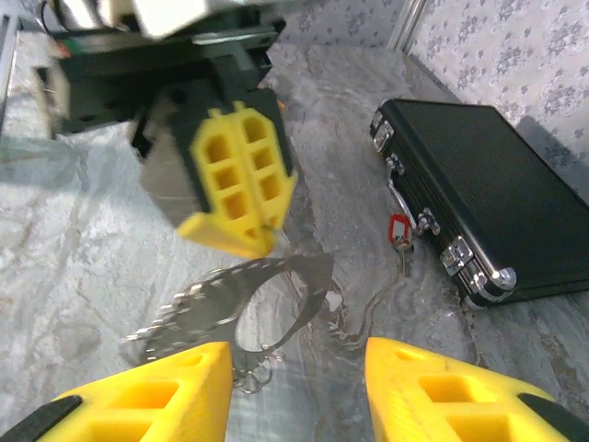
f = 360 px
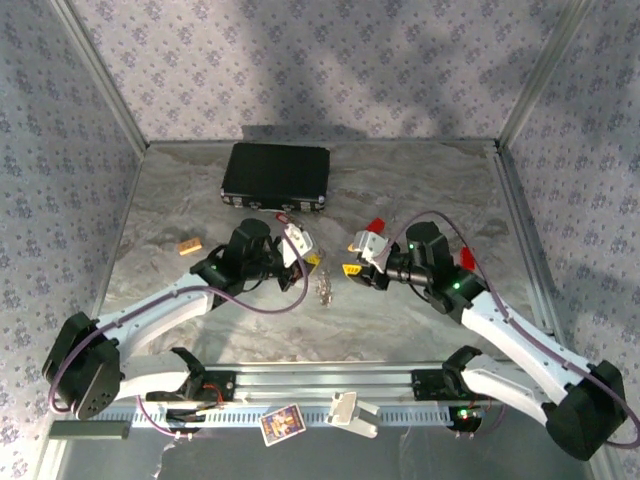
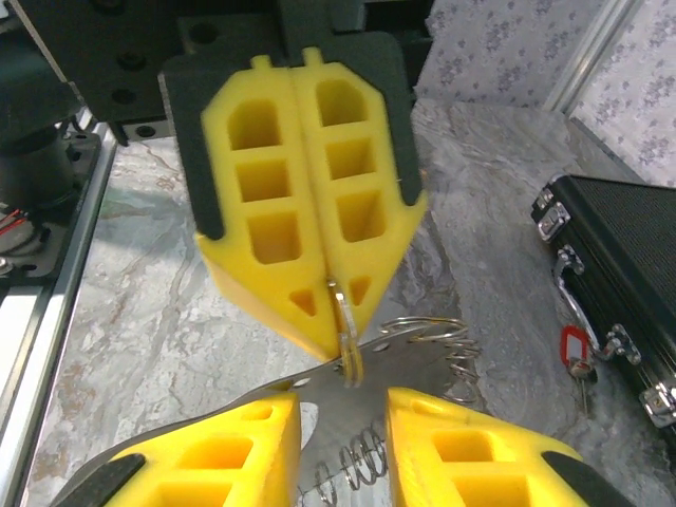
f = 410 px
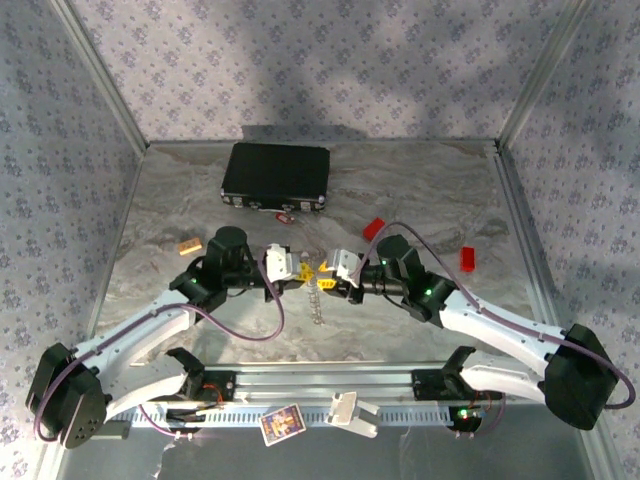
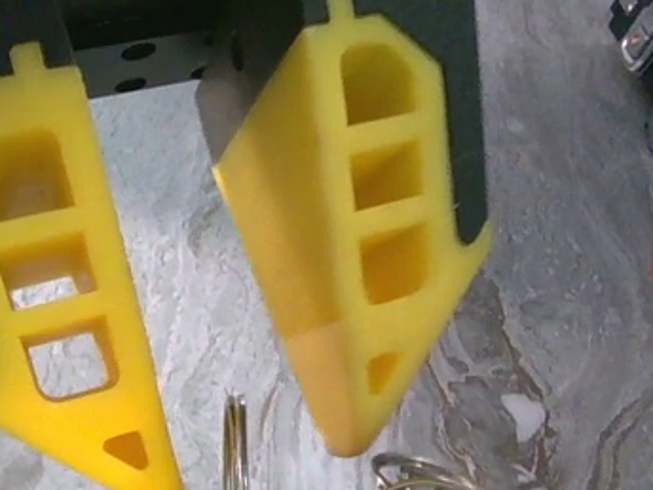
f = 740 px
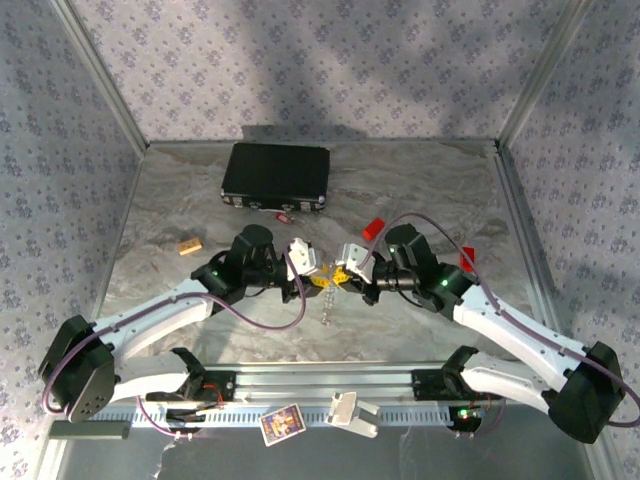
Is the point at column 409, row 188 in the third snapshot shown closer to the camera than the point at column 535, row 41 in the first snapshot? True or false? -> True
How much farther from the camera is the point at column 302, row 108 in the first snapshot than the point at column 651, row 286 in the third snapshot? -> 0.216 meters
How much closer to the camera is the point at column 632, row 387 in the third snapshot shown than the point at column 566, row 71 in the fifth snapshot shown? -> 0.143 meters
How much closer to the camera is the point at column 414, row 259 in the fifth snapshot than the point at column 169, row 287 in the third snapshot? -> 0.224 meters
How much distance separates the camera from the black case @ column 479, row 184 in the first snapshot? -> 0.410 meters
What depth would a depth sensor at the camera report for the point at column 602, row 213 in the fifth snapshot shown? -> 0.413 meters
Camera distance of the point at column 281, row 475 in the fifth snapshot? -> 0.296 meters
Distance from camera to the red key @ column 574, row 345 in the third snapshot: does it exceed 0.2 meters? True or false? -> True
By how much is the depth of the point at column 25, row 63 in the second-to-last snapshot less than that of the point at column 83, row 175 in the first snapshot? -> 0.300 meters
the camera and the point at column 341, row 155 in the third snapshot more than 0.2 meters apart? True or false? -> False
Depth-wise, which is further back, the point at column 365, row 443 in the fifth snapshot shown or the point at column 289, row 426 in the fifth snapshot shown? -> The point at column 289, row 426 in the fifth snapshot shown
